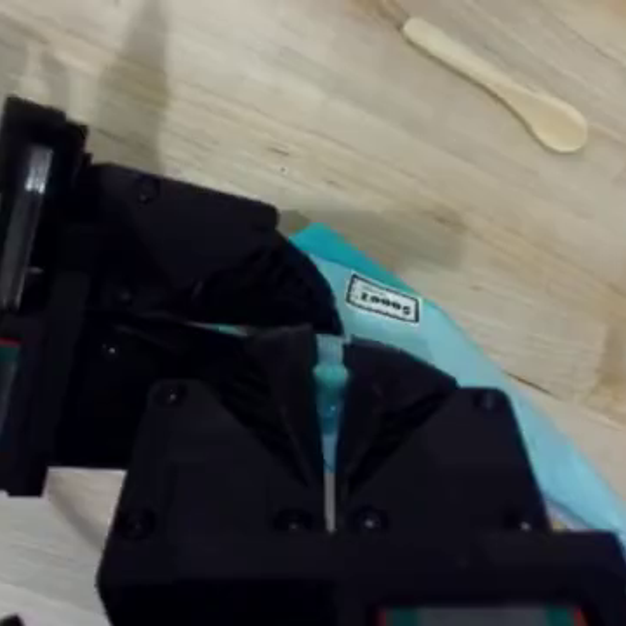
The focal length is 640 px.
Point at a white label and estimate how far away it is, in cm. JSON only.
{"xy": [376, 298], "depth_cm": 23.8}
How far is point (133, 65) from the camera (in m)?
0.298
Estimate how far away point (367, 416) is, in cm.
16.6
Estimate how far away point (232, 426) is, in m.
0.150
